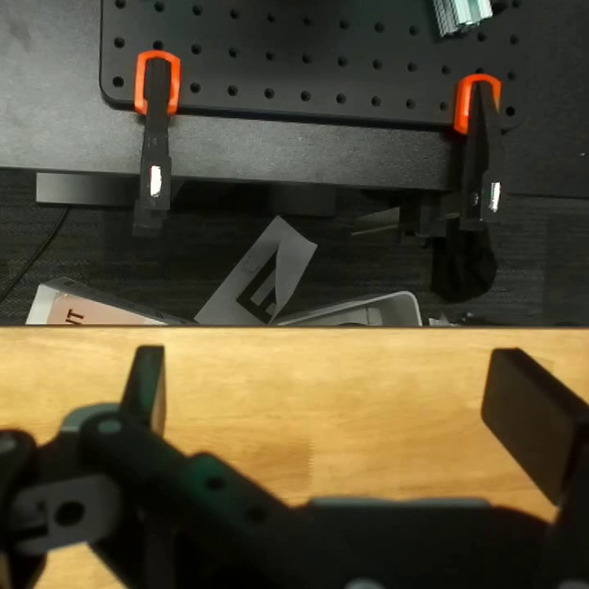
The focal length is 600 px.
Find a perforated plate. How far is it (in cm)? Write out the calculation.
Pixel: (305, 60)
Opposite edges: (101, 64), (527, 64)
Size in pixels = 527 - 101 = 426 px
Real size ≈ 35.9 cm
Depth = focal length × real size / size in pixels = 600 × 35.9 / 426 = 50.6 cm
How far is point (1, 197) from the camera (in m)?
1.220
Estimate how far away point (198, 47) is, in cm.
48.0
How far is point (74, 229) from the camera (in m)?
1.248
